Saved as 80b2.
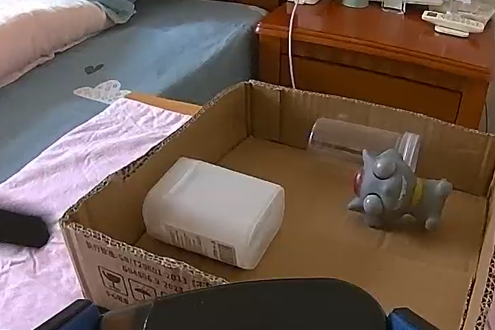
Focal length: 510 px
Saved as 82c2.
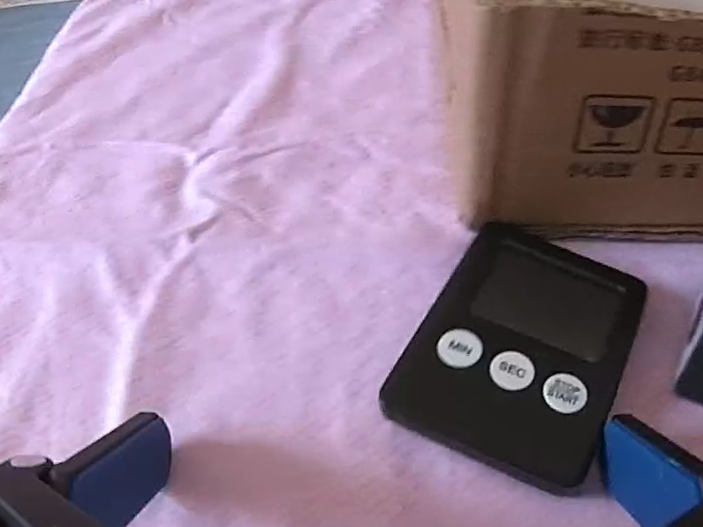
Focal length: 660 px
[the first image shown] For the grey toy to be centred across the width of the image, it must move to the left.
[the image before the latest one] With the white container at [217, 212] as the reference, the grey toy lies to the right in the picture.
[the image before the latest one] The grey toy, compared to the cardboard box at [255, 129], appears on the right side in the image.
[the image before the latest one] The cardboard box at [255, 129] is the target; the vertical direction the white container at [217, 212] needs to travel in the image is up.
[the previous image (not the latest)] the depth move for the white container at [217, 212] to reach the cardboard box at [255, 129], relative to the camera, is farther
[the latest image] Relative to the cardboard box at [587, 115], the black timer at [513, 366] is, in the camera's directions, 21 mm left, 63 mm down and 4 mm back.
